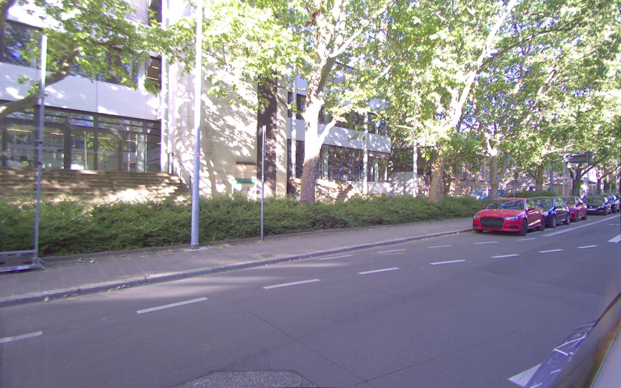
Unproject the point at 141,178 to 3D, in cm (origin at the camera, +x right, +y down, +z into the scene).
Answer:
(-758, -53, 1480)

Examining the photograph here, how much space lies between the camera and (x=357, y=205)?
13.8m

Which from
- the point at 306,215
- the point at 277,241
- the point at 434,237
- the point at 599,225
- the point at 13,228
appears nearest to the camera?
the point at 13,228

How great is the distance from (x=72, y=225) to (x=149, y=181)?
8227 mm

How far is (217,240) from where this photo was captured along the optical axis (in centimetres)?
857

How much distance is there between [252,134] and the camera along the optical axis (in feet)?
60.1

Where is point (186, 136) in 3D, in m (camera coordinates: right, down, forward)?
(-6.19, -2.66, 16.53)

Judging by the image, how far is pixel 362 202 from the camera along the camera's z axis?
14.2 meters

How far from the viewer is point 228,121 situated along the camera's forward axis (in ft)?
57.1

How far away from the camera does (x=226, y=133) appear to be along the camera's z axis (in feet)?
56.9

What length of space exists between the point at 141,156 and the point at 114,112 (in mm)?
2908

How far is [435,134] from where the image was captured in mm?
14993

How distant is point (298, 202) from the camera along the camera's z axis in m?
12.2

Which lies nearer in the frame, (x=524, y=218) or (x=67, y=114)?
(x=524, y=218)

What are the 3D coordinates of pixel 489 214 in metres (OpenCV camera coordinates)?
(7.15, 0.89, 12.50)

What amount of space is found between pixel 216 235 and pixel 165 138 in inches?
380

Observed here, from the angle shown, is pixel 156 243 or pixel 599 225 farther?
pixel 599 225

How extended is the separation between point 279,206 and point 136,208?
14.2 ft

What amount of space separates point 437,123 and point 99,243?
47.0ft

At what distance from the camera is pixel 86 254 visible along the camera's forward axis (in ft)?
21.9

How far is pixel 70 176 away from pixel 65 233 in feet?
26.9

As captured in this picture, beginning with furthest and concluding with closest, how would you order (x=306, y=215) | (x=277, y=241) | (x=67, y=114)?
(x=67, y=114) → (x=306, y=215) → (x=277, y=241)

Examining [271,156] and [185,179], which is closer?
[185,179]
